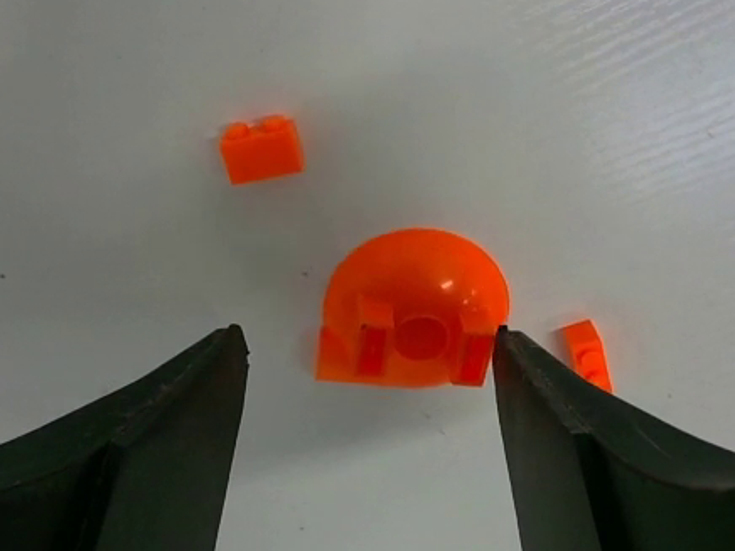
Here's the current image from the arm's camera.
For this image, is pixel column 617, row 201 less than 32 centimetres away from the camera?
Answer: yes
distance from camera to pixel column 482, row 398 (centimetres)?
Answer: I'd estimate 18.4 centimetres.
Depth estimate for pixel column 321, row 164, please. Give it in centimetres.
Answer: I'd say 14.8 centimetres.
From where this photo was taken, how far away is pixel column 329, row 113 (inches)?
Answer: 5.6 inches.
